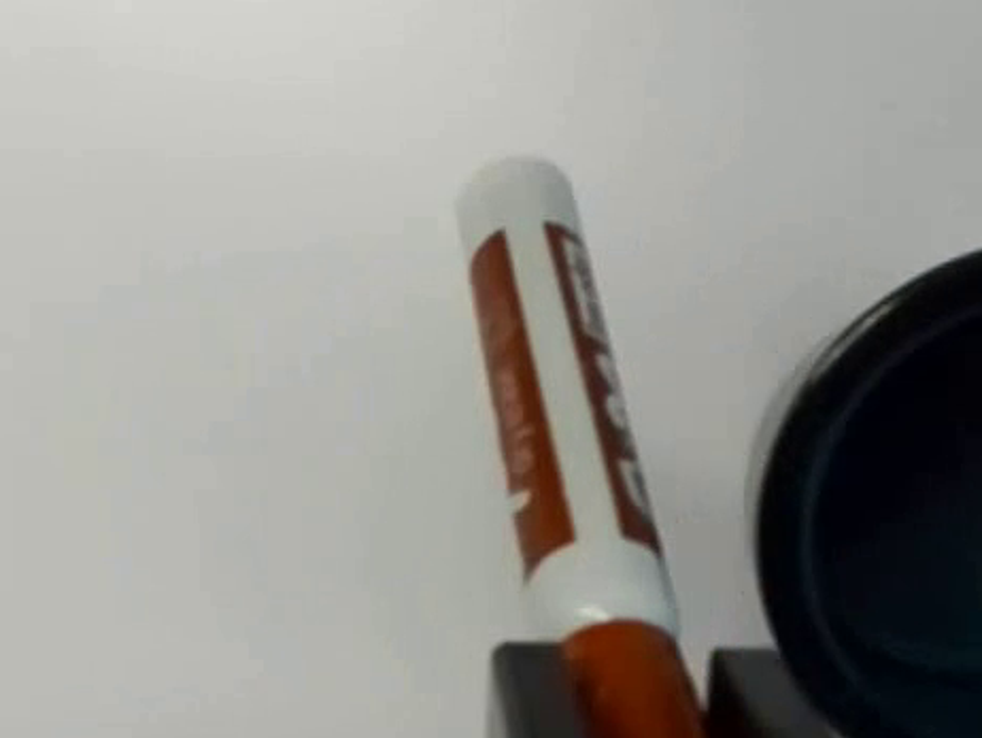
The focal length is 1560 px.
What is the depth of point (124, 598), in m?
0.406
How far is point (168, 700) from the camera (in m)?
0.408
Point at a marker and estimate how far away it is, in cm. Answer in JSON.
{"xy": [577, 485], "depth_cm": 18.4}
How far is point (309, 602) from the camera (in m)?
0.397
